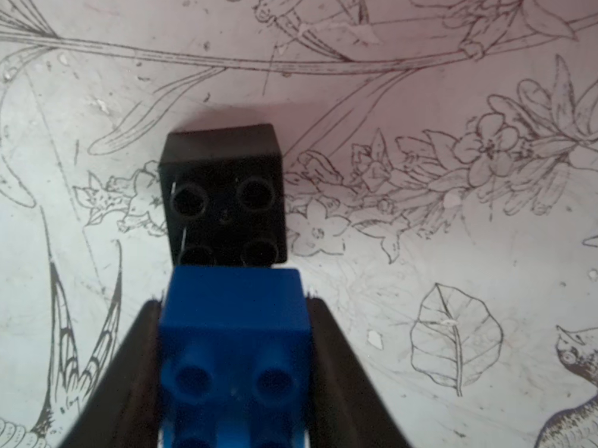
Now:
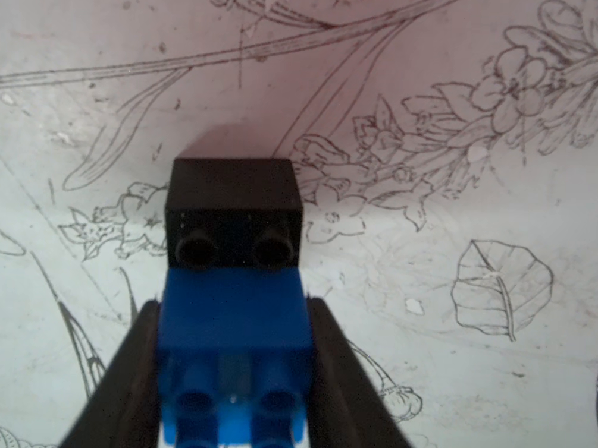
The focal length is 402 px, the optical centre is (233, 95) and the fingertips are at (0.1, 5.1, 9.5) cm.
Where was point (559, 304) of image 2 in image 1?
[505, 366]
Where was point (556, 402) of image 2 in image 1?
out of view
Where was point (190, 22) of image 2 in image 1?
[234, 30]
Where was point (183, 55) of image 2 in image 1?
[222, 56]
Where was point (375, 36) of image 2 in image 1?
[383, 77]
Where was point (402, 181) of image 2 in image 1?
[384, 212]
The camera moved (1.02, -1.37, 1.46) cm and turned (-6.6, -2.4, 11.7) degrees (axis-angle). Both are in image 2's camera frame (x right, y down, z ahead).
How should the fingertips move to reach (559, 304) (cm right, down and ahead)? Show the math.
Match in image 1: (505, 366)
Lens distortion: small, but non-square pixels can throw off triangulation
Depth by eye: about 13.7 cm
Right of the camera: about 11.2 cm
Down from the camera: about 6.7 cm
From the fingertips = (right, down, depth) - fingertips = (11.2, 6.7, 13.7) - (0.1, 5.1, 9.5) = (11.1, 1.6, 4.2) cm
Would the fingertips close on that exact spot? no
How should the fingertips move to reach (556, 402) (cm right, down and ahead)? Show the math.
Match in image 1: out of view, so can't triangulate
Depth by eye: about 15.9 cm
Right of the camera: about 12.8 cm
Down from the camera: about 11.4 cm
From the fingertips = (right, down, depth) - fingertips = (12.8, 11.4, 15.9) - (0.1, 5.1, 9.5) = (12.7, 6.3, 6.4) cm
Would the fingertips close on that exact spot? no
